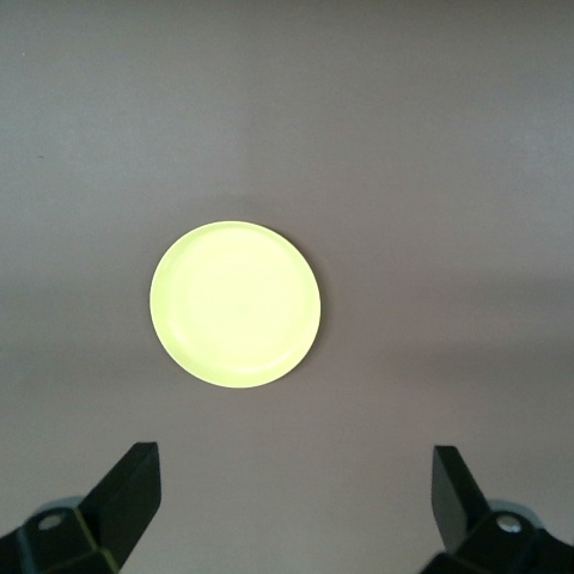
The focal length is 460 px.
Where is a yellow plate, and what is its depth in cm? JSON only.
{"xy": [234, 289], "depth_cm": 51.2}
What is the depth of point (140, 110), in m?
0.483
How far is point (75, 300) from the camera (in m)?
0.523
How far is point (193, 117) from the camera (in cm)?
48.3
